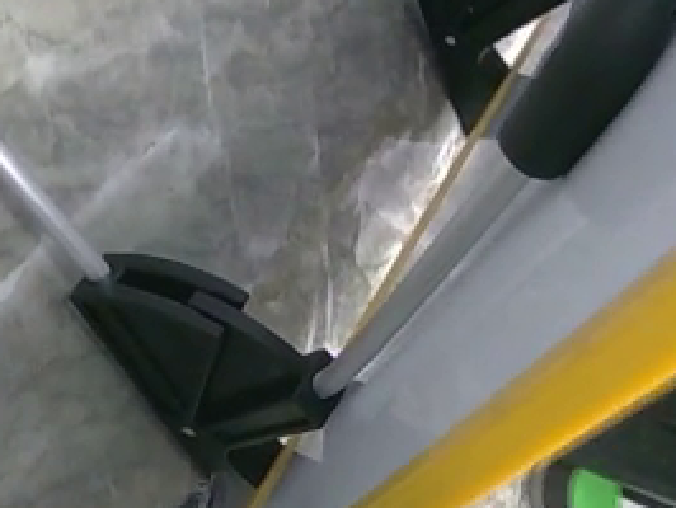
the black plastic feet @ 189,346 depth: 19.8 centimeters
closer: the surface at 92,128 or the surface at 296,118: the surface at 92,128
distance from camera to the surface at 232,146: 24.1 centimeters
